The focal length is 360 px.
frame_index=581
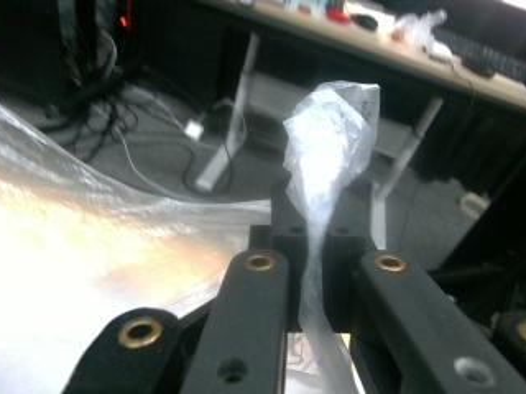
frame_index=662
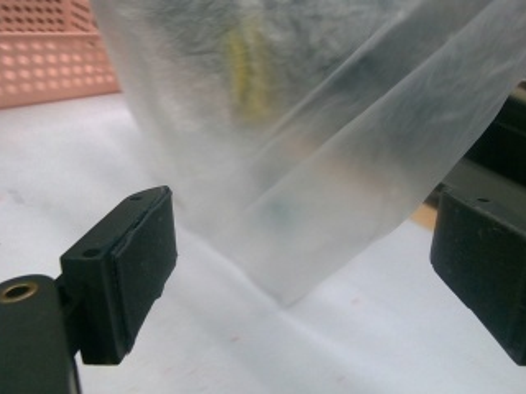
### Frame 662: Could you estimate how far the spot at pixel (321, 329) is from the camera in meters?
0.26

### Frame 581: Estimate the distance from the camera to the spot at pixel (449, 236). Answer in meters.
1.61

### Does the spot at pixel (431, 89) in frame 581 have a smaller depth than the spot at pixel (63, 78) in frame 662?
no

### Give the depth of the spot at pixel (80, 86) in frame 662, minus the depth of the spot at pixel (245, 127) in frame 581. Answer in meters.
-1.15

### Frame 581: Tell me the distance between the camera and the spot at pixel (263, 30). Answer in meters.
0.85

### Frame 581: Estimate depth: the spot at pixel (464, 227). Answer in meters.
1.69

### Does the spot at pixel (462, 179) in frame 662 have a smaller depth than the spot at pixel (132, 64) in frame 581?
yes

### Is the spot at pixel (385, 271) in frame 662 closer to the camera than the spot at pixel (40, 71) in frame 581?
yes

